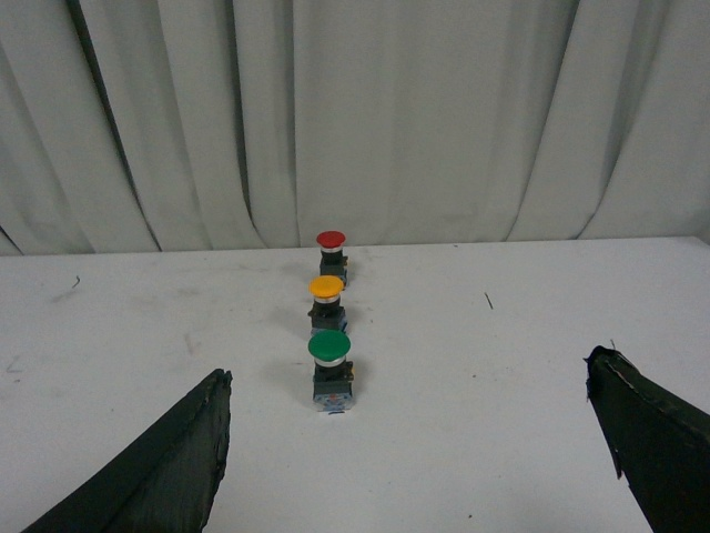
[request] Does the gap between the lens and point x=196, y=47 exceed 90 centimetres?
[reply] No.
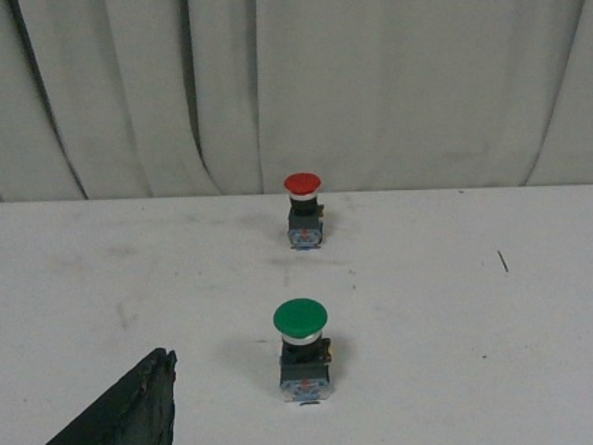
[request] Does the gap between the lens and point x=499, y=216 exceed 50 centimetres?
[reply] Yes.
